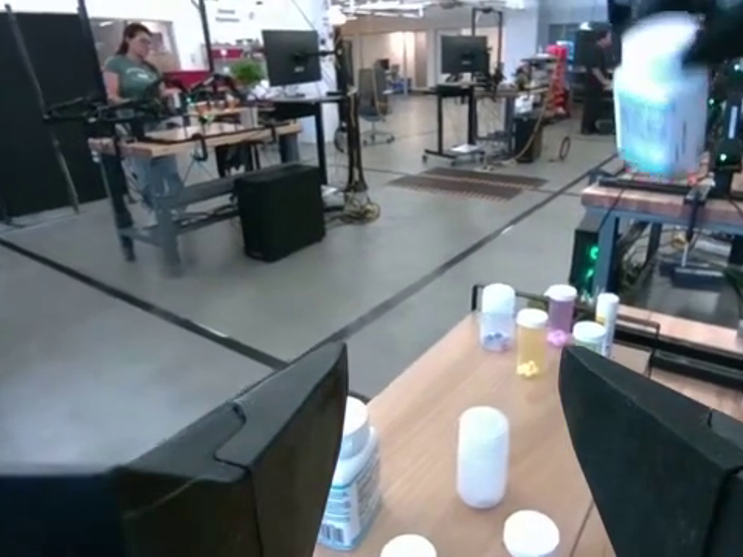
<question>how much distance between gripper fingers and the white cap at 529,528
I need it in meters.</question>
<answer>0.179</answer>
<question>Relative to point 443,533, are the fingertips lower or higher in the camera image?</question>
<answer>higher</answer>
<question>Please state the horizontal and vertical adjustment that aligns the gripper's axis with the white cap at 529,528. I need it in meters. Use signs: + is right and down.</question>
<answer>0.045, 0.144</answer>
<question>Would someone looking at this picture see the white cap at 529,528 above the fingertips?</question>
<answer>no</answer>
